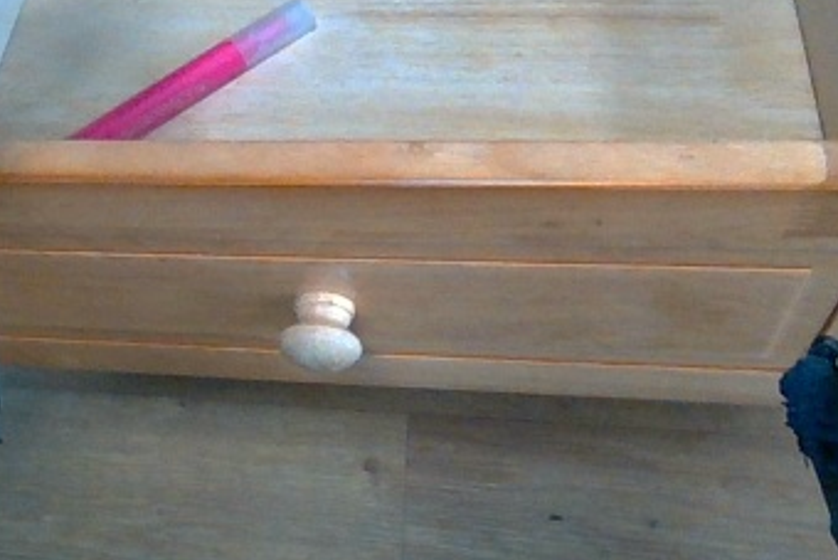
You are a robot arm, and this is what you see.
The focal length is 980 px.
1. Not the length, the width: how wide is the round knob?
20mm
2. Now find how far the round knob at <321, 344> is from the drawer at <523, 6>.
184mm
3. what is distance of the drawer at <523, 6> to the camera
406mm
